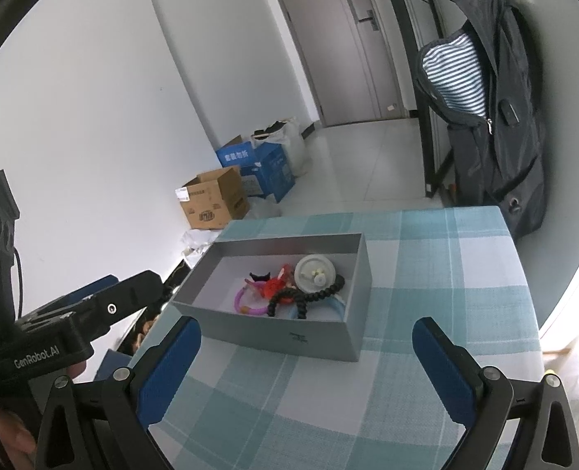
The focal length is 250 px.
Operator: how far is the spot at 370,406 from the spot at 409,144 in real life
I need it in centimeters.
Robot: 172.4 cm.
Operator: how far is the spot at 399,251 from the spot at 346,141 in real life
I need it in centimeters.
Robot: 182.0 cm.
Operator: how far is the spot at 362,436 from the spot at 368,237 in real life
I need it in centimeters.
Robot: 23.0 cm.
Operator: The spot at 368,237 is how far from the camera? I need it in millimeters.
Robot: 307 mm.
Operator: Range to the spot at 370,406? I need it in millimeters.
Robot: 151 mm.
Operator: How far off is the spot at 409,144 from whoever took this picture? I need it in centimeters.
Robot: 150.8 cm.
